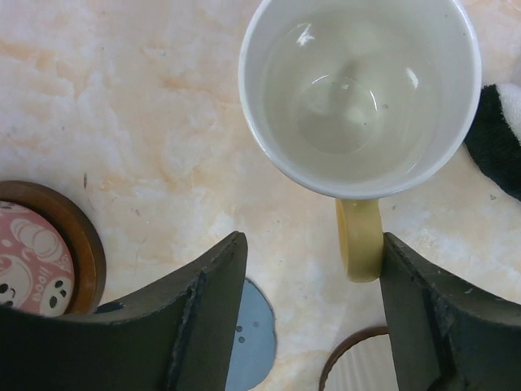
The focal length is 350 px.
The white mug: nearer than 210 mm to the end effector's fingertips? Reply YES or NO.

YES

